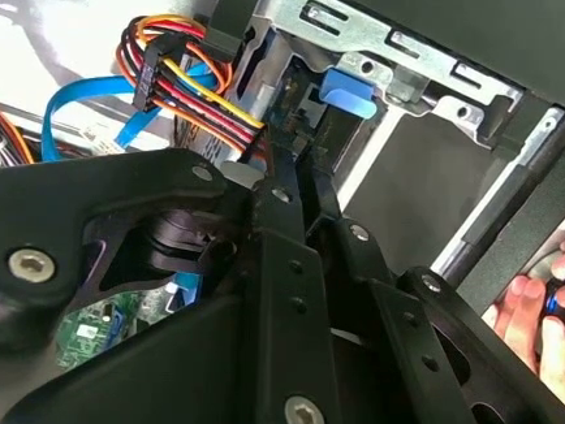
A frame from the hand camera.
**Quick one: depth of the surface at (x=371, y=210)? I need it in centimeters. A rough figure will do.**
27 centimeters

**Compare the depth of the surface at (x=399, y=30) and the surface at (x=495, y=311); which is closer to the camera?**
the surface at (x=399, y=30)

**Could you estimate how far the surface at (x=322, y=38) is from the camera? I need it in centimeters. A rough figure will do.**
13 centimeters

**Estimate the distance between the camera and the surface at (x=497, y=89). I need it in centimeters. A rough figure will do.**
15 centimeters

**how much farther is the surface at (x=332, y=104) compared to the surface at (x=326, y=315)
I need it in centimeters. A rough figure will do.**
6 centimeters

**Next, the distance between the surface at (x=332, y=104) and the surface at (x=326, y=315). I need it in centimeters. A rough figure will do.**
8 centimeters

